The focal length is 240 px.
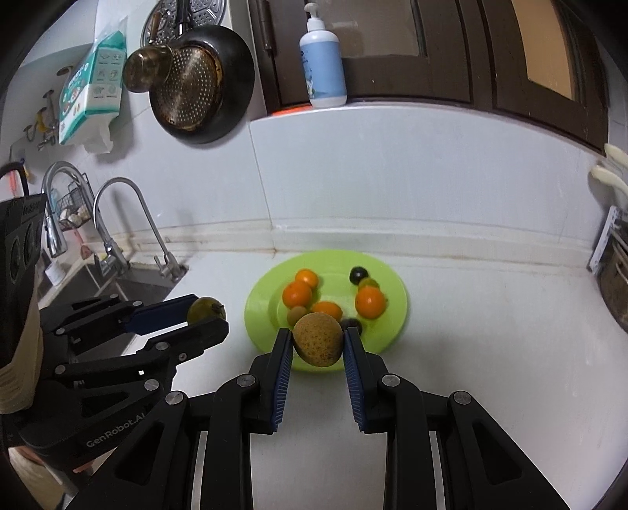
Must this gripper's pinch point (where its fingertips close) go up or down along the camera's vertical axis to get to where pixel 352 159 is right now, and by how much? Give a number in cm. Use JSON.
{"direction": "up", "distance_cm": 20.5}

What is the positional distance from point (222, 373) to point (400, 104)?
447 mm

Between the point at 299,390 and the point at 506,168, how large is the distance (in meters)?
0.43

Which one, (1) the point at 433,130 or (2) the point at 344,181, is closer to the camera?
(1) the point at 433,130

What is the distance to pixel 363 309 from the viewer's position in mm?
289

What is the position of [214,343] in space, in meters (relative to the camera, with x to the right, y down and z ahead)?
(-0.061, 0.044, 0.130)

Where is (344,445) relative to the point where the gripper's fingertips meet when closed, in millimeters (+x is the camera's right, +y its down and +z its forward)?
(25, 132, 58)

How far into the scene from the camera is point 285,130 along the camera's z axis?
328 mm

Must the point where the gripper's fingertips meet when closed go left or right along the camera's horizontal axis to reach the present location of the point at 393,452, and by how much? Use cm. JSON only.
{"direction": "right", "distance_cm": 1.9}

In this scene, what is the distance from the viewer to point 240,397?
0.227ft

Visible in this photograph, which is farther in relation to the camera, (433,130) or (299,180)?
(299,180)

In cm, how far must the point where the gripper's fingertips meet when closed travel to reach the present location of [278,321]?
20.0

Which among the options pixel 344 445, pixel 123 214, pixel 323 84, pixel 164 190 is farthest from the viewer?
pixel 123 214

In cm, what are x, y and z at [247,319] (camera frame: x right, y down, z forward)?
(-9.5, 6.6, 31.2)

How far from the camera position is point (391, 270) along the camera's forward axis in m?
0.35

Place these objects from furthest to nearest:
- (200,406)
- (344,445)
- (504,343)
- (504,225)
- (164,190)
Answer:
(164,190) → (504,225) → (504,343) → (344,445) → (200,406)

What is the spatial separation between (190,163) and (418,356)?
19.89 inches

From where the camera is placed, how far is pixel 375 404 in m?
0.07

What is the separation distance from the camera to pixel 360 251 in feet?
1.39

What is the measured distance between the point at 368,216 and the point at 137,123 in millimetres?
534

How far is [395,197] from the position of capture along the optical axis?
362 mm

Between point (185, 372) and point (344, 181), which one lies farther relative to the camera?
point (344, 181)

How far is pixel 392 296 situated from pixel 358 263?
0.09 metres

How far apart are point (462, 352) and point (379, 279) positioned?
0.16 metres

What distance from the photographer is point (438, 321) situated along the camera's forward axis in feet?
0.94

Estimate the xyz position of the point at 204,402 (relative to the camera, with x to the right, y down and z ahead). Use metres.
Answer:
(-0.039, 0.046, 0.069)

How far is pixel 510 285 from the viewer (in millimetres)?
308
